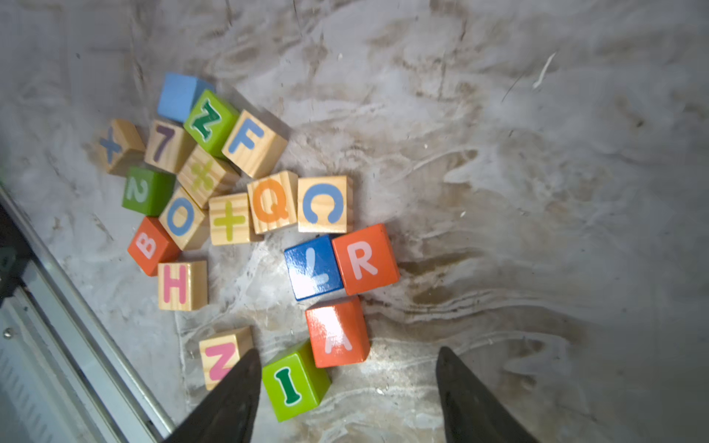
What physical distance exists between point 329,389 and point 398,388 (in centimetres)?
4.1

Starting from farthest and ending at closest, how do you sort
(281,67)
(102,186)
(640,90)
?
1. (102,186)
2. (281,67)
3. (640,90)

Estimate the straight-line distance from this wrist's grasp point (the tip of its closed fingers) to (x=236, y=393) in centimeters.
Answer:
4.0

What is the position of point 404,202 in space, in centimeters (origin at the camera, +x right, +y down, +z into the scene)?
(3.1, -0.9, 14.1)

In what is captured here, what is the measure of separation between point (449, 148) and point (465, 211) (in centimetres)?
3.3

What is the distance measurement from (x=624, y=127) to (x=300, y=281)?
0.567 ft

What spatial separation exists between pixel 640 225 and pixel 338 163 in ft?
0.486

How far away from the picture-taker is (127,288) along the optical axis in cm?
20.0

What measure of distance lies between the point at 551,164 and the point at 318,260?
126 mm

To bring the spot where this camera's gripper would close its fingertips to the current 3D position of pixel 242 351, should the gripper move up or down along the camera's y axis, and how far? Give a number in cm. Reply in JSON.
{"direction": "down", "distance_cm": 2.6}

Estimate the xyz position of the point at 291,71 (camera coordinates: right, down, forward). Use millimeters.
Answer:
(-38, -91, 164)

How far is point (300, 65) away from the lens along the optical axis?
0.531 ft

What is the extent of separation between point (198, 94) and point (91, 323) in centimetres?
20.3

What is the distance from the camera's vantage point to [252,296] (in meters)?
0.166

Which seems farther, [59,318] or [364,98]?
[59,318]

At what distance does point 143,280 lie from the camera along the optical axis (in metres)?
0.195

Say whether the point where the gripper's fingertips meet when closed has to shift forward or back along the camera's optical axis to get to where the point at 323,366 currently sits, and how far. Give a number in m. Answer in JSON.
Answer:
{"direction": "forward", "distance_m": 0.040}

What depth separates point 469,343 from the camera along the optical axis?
0.424ft

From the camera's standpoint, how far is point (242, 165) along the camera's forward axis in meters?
0.154

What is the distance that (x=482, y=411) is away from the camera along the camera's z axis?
0.213 ft

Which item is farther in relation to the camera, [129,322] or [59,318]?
[59,318]

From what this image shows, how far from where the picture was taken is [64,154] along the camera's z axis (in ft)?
0.749

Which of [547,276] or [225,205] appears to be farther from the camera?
[225,205]

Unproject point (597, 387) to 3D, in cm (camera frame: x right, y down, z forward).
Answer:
(11.4, 7.2, 11.4)

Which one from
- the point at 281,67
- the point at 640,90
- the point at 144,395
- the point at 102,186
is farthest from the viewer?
the point at 102,186

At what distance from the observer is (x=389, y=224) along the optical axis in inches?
5.61

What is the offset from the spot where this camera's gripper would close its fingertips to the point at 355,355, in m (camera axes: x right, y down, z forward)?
(0.003, 0.016, 0.035)
